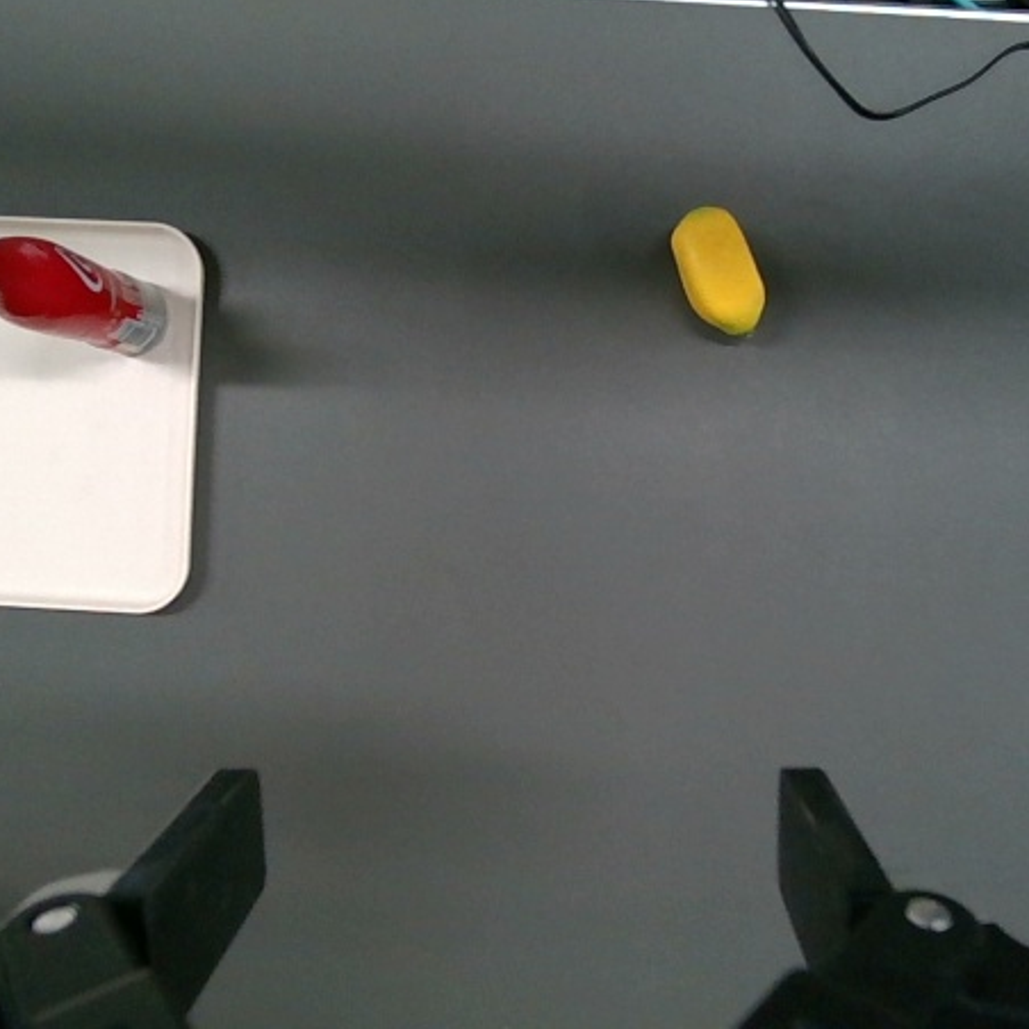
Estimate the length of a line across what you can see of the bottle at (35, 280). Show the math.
True span: about 5.0 cm
Edges: (18, 325), (51, 242)
Apparent span = sqrt((51 - 18)^2 + (325 - 242)^2) = 89 px
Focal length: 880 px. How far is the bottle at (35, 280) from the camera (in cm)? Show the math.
Depth = focal length * true span / apparent span = 880 * 5.0 / 89 = 49.4 cm
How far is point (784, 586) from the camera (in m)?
0.60
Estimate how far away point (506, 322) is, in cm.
60.2
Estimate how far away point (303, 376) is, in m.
0.60
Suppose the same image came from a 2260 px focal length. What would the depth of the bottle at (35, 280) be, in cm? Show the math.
Depth = focal length * true span / apparent span = 2260 * 5.0 / 89 = 127.0 cm
